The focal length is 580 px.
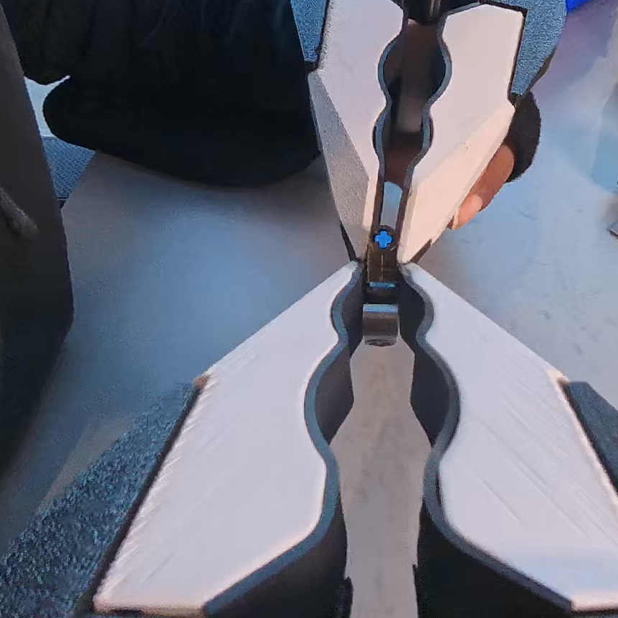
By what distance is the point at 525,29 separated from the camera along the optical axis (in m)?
0.181

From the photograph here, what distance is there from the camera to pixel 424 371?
10.2cm

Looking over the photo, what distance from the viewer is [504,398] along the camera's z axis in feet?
0.288

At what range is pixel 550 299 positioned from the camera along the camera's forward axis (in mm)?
262

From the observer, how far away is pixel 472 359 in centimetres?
9.7

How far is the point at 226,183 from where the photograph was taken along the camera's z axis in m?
0.341

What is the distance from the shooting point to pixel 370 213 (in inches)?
6.14
